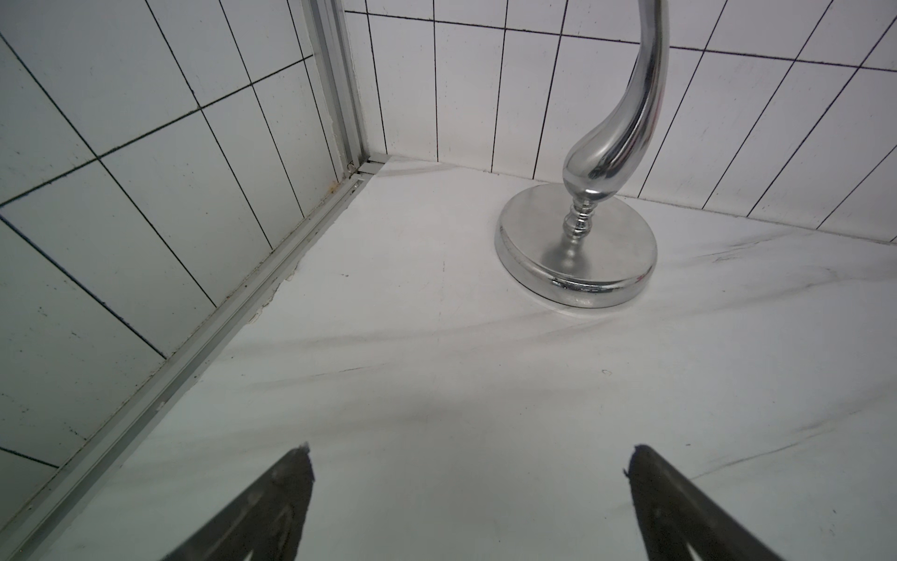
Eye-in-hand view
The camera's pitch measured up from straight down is 44 degrees.
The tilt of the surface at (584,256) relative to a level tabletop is 5 degrees.
